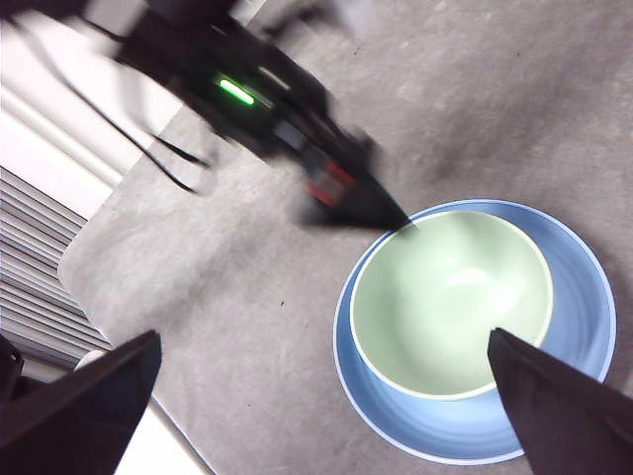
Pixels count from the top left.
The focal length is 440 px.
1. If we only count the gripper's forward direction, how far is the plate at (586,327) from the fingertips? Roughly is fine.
15 centimeters
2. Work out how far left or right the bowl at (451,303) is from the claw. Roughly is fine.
10 centimeters to the right
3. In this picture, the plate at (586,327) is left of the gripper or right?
right
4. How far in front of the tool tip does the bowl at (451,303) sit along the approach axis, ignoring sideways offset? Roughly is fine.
20 centimeters
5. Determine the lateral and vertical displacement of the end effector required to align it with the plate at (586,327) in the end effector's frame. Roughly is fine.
17 centimeters to the right, then 9 centimeters down
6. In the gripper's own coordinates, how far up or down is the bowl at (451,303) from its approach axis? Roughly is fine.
10 centimeters down
